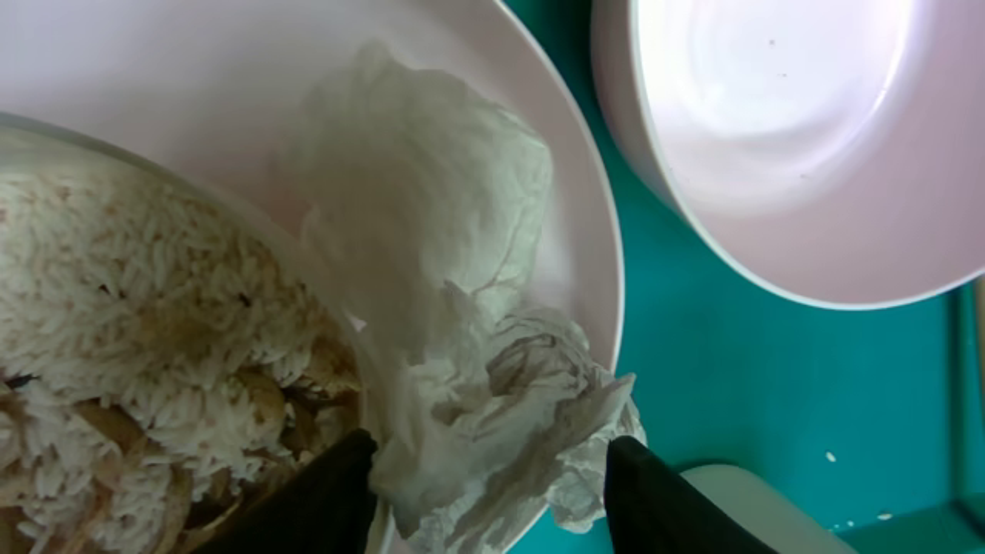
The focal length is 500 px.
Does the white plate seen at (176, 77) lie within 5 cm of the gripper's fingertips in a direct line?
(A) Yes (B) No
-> (B)
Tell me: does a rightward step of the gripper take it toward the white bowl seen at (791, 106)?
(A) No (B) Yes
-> (B)
